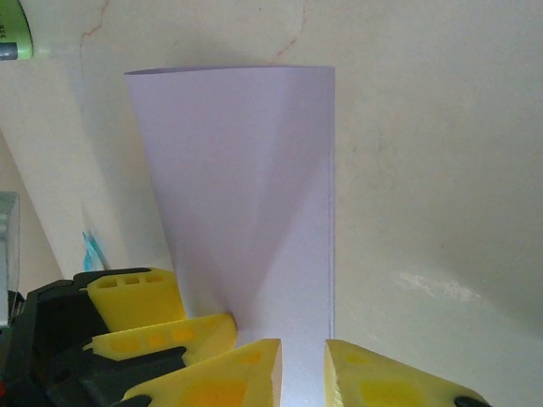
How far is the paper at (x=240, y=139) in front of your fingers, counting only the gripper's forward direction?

About 7.2 centimeters

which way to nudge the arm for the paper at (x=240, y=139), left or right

Left

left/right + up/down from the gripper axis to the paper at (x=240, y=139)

Left 2.4 centimeters / up 3.8 centimeters

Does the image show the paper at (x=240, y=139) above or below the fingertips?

Above

